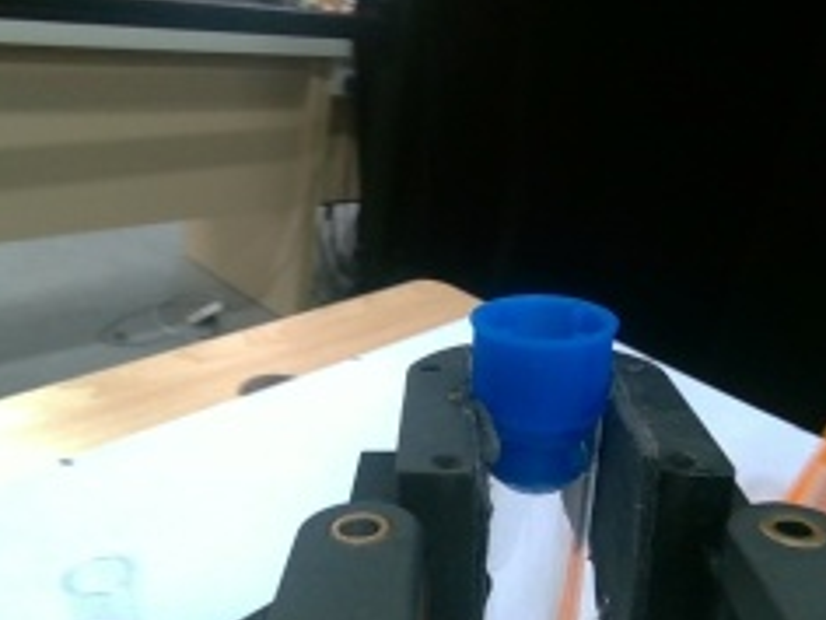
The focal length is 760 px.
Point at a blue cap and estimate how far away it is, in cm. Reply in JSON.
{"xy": [544, 383], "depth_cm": 8.7}
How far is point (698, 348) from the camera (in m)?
1.216
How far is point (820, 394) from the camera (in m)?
1.091
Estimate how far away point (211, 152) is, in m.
1.632
